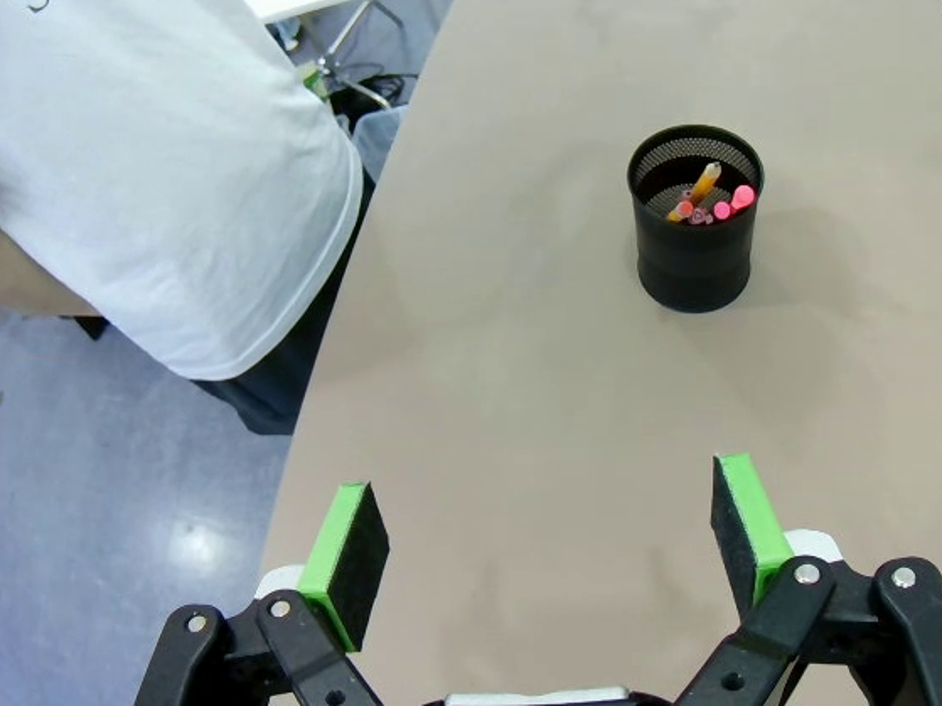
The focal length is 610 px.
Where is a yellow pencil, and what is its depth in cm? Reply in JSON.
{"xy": [711, 174], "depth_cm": 36.6}
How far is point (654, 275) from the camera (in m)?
0.40
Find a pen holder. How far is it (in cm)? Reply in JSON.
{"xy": [693, 267], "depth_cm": 37.0}
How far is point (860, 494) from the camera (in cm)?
33.1
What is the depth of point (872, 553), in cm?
31.2
